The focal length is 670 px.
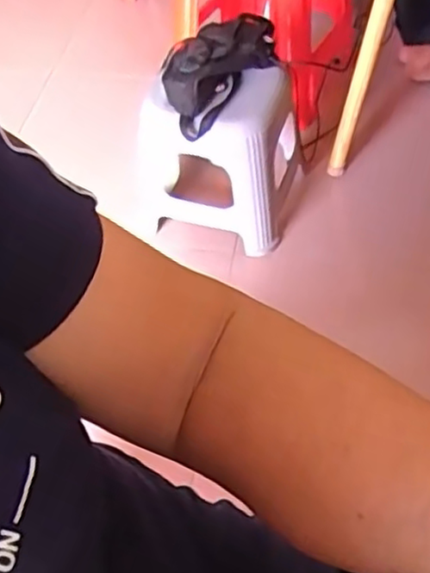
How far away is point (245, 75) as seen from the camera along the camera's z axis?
131.8 cm

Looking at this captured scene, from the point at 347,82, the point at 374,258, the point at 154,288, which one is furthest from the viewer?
the point at 374,258

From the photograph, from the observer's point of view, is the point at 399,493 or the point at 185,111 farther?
the point at 185,111

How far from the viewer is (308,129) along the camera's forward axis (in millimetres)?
1613

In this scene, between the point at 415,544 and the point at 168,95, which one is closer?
the point at 415,544

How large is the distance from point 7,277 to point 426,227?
146.1 cm

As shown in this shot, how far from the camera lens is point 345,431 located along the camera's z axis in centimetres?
27.7

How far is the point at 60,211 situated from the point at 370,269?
140.2 centimetres

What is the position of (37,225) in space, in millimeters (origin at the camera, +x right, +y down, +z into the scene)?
(-72, -25, 273)

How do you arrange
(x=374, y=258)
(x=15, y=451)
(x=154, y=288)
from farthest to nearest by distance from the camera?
(x=374, y=258) → (x=154, y=288) → (x=15, y=451)

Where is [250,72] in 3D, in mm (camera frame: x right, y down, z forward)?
(71, -426, 1305)

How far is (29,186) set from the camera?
0.913 ft

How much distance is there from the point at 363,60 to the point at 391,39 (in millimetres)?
228

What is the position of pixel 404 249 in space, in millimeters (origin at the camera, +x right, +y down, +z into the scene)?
(459, -90, 1596)

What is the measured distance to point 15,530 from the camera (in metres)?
0.24

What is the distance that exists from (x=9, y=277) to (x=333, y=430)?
14.4 centimetres

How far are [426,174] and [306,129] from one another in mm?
318

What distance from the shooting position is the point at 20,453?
24.4cm

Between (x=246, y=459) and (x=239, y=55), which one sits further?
(x=239, y=55)

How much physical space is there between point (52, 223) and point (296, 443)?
139mm

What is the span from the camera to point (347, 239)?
163.6 centimetres

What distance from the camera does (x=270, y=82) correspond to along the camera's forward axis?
130.8cm

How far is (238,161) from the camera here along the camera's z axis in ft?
4.10
